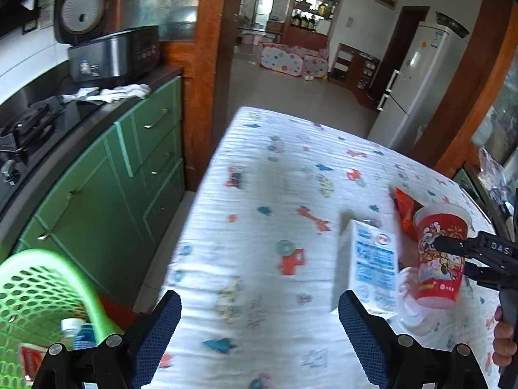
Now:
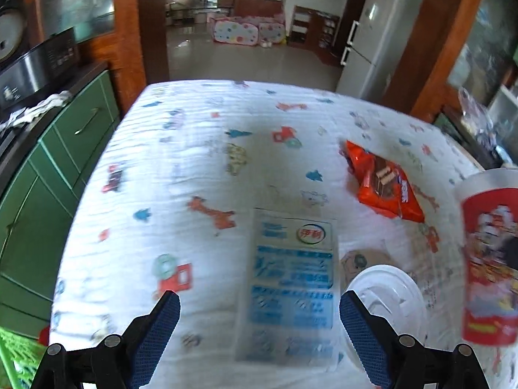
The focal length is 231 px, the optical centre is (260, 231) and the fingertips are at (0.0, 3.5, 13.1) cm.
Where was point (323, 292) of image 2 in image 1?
[390, 271]
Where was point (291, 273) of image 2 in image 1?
[373, 258]
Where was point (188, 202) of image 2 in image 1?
[297, 209]
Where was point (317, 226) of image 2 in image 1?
[385, 236]
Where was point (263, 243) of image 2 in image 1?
[359, 239]
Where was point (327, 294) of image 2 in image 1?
[392, 272]
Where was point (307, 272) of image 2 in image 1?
[382, 259]
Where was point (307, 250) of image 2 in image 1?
[381, 247]
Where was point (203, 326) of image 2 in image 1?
[313, 290]
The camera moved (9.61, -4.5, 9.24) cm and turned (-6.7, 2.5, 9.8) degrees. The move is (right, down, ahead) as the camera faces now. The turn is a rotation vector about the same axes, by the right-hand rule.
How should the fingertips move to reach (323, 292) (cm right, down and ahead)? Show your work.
Match in image 1: (390, 271)
Lens distortion: large, but it has little effect on this depth
Without the rotation = (390, 271) rotated by (6.7, -2.5, -9.8) degrees = (379, 222)
Parallax in y = 222 - 292 = -70 px
Pixels from centre = 222 - 231 = -9 px
Depth = (focal length * move down - pixels from centre * move ahead) / parallax = (231 * (-4.5) - (-9) * 9.24) / (-70) = (-1039.5 - (-83.16)) / (-70) = -956.34 / (-70) = 13.7 cm
Right of the camera: about 3.9 cm
Down from the camera: about 3.8 cm
Offset = (right, down, depth) - fingertips = (3.9, 3.8, 13.7) - (0.0, 3.5, 13.1) = (3.9, 0.3, 0.6) cm
Is that point where the fingertips would close? maybe
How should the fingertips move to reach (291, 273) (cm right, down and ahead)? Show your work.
Match in image 1: (373, 258)
Lens distortion: too large to triangulate
Depth by eye: about 14.3 cm
Right of the camera = (x - centre x) * depth / focal length = (291 - 260) * 14.3 / 231 = 1.9 cm
Down from the camera = (y - centre y) * depth / focal length = (273 - 231) * 14.3 / 231 = 2.6 cm
Offset = (right, down, depth) - fingertips = (1.9, 2.6, 14.3) - (0.0, 3.5, 13.1) = (1.9, -0.9, 1.2) cm
Is that point where the fingertips would close? maybe
